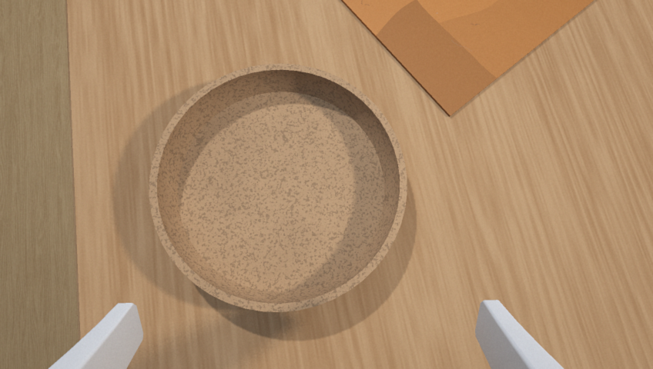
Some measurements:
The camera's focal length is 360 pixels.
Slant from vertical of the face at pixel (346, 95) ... 11 deg
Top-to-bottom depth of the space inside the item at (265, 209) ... 0.015m
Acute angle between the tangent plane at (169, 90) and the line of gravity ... 90 deg
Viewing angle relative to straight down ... 14 deg
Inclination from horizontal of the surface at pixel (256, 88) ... 70 deg
